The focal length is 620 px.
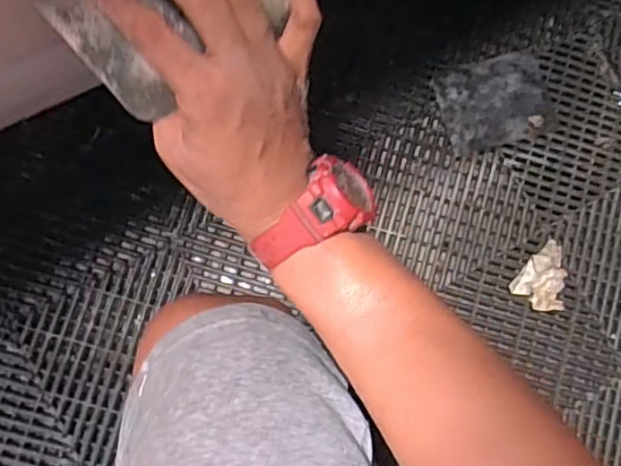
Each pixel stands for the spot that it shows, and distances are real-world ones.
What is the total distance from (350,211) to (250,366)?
126 millimetres

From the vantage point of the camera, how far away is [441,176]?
0.767 metres

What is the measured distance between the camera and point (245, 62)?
33.6 cm

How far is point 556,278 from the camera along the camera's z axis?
2.408 feet

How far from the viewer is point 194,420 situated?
0.395m

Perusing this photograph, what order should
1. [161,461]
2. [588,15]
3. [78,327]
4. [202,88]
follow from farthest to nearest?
[588,15] > [78,327] > [161,461] > [202,88]

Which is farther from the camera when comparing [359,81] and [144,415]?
[359,81]

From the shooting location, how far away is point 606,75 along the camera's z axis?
80.0 centimetres

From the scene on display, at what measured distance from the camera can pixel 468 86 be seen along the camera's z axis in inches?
30.75

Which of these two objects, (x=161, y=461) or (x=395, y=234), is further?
(x=395, y=234)

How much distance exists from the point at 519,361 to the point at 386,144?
31.1 centimetres

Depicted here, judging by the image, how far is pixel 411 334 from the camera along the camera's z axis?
0.345 meters

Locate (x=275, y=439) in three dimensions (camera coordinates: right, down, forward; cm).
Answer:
(-2.2, 13.2, 39.5)

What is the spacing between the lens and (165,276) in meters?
0.739

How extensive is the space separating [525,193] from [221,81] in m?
0.537

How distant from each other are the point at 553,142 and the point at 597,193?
84mm

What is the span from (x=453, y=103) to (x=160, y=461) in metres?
0.563

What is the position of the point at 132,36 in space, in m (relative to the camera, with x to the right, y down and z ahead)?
(-0.091, -0.101, 0.326)

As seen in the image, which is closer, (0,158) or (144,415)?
(144,415)

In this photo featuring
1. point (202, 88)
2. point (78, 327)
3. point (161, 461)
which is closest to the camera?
point (202, 88)

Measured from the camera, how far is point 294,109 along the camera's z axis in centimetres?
36.9

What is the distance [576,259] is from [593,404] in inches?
6.98

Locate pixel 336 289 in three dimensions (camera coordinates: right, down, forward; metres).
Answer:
(0.016, 0.033, 0.365)
